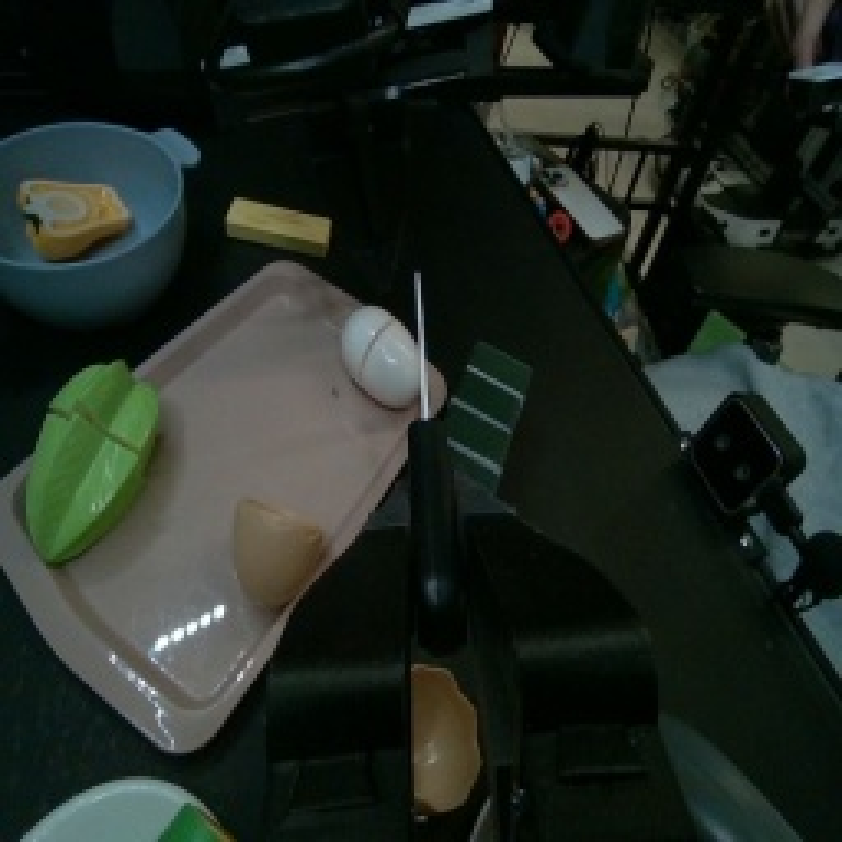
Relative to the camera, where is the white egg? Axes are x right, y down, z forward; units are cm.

(-2.2, -3.7, 34.6)

